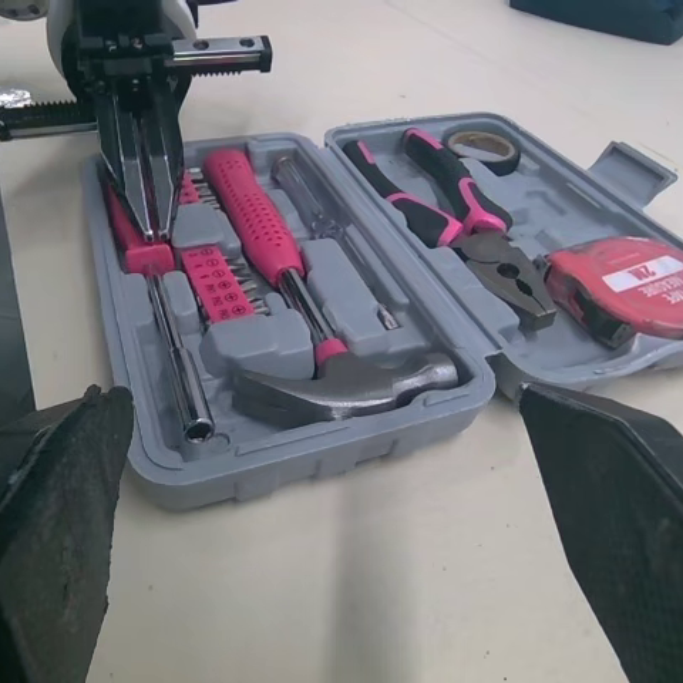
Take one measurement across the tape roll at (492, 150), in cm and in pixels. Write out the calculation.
True size ≈ 4.3 cm
Edge pixels: (454, 132), (519, 164)
Apparent size = √((519 − 454)² + (164 − 132)²) = 72 px
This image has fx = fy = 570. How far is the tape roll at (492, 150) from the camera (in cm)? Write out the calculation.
Distance from the camera = focal length × true size ÷ apparent size = 570 × 4.3 ÷ 72 = 34.0 cm
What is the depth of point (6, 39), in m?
0.44
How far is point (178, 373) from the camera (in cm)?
18.5
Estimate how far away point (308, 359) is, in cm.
19.5
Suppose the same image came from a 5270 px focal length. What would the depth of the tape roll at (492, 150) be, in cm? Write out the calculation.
Distance from the camera = focal length × true size ÷ apparent size = 5270 × 4.3 ÷ 72 = 314.7 cm
